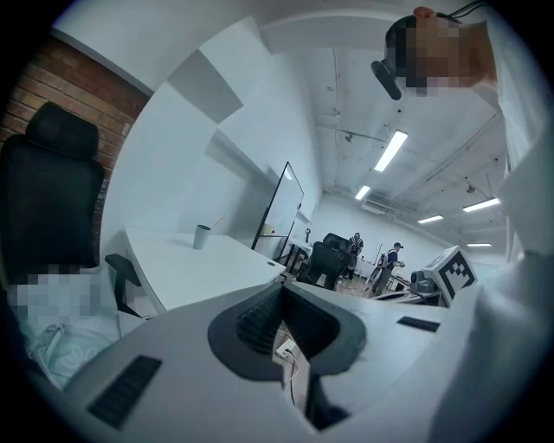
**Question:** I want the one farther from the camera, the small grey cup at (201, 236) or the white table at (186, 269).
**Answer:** small grey cup

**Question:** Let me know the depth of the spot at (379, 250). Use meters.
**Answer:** 4.40

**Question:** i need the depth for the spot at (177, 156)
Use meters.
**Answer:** 0.54

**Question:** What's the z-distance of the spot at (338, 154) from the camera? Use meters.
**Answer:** 2.99

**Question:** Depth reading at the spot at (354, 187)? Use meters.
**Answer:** 4.32

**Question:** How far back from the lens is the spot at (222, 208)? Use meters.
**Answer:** 1.21

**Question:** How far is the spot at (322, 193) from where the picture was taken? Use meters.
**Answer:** 4.94

